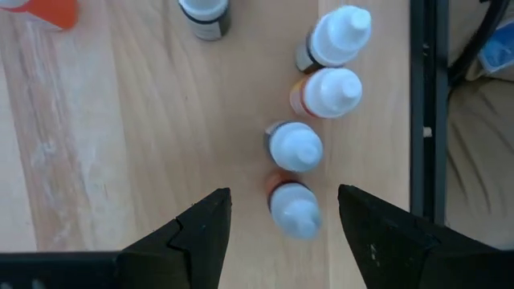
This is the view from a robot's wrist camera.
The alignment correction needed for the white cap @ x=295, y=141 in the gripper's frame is 0.002 metres to the right and 0.028 metres up.
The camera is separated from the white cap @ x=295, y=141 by 0.085 metres.
